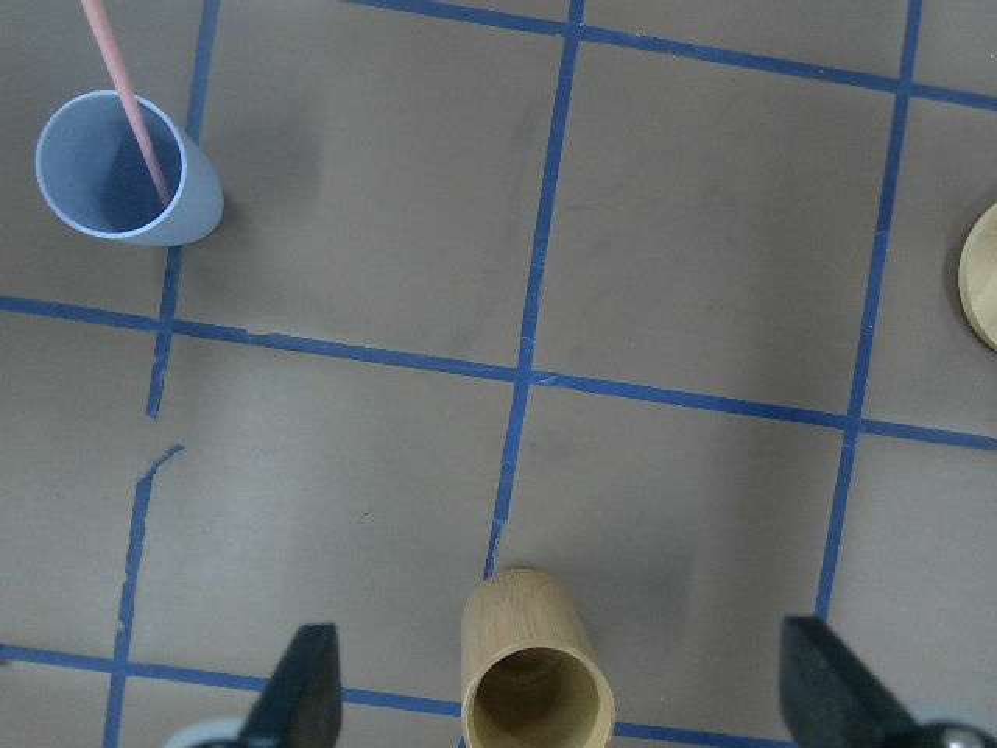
the cup at <535, 689> forward offset from the gripper tips along the approach axis: 0.303 m
Hand cam up/down from the gripper axis for the cup at <535, 689>: down
